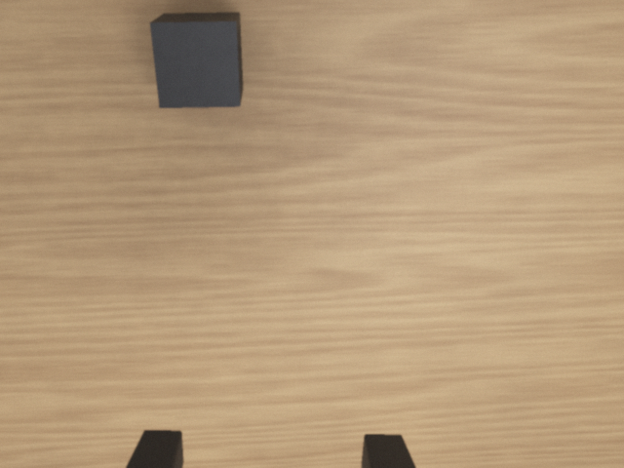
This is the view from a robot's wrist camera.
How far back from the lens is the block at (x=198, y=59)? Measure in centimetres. 16.5
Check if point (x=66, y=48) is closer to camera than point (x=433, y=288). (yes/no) yes
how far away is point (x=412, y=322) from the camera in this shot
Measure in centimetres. 24.3
